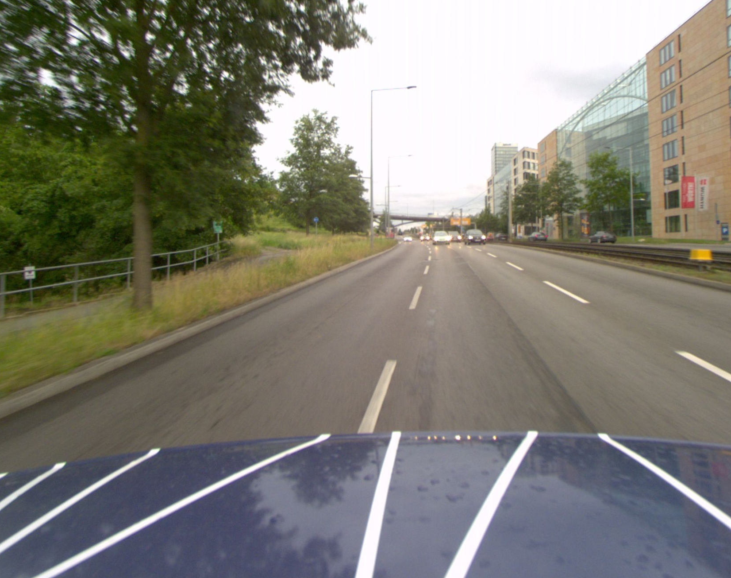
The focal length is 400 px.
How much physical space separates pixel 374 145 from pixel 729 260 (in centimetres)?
2041

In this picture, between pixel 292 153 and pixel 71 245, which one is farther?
pixel 292 153

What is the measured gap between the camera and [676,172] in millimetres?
50206

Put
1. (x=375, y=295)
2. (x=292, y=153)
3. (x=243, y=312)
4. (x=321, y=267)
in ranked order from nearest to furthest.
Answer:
1. (x=243, y=312)
2. (x=375, y=295)
3. (x=321, y=267)
4. (x=292, y=153)

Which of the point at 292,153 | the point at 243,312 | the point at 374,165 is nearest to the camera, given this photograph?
the point at 243,312

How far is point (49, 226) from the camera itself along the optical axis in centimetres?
2199

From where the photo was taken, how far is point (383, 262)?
19.8 meters

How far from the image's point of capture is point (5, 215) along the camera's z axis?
24080 mm

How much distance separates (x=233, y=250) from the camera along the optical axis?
22154mm

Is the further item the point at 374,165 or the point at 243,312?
the point at 374,165

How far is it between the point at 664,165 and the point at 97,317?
6727cm

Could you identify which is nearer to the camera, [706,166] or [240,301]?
[240,301]

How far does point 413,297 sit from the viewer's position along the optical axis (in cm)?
977

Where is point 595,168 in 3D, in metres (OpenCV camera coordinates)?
(30.22, -15.64, 48.85)

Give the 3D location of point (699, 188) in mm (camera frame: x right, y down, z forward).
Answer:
(38311, -11234, 41983)

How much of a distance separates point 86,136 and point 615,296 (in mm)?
10941

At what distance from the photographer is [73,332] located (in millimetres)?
5878

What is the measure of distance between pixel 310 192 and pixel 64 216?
93.1 ft

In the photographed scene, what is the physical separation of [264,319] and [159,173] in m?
3.15

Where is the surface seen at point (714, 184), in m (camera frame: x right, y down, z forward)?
(41.51, -12.11, 43.32)

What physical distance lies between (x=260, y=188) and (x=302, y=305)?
1414 centimetres

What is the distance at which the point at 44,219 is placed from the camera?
2151 centimetres

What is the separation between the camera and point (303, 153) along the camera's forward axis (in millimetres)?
41302
